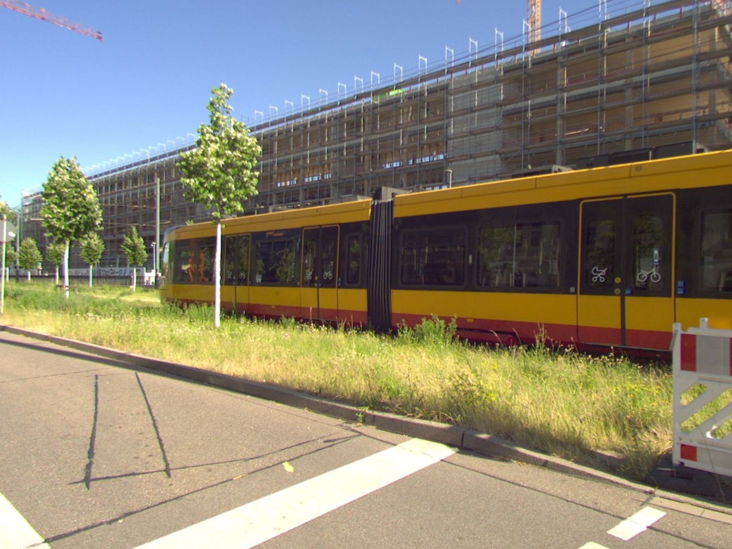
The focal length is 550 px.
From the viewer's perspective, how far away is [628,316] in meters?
8.61

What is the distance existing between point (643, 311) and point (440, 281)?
3961 mm

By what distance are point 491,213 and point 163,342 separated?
6.44 metres

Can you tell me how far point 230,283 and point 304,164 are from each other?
5375cm

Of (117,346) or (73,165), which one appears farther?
(73,165)

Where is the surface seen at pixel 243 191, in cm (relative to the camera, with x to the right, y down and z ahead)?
(-291, -194, 1319)

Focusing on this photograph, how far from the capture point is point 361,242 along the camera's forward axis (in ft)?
43.5

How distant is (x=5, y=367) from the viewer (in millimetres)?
8251

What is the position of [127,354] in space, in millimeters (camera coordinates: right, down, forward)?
(-3831, 1255, 8943)

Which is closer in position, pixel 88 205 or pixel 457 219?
pixel 457 219

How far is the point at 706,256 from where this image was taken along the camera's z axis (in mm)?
8398

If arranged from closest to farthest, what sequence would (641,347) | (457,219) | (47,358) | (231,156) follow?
(641,347) < (47,358) < (457,219) < (231,156)

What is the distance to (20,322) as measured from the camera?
1361 centimetres

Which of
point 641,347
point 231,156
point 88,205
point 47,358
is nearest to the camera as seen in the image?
point 641,347

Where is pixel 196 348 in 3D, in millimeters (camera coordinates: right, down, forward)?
(-2761, 1169, 9036)

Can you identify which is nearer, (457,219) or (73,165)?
(457,219)

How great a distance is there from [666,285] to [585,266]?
4.04 feet

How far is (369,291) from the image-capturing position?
1286 centimetres

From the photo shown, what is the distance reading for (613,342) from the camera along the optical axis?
880 cm

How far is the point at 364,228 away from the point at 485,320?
414 cm

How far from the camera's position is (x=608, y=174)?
8938mm

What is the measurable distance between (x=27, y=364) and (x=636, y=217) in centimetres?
968

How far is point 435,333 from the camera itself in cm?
983
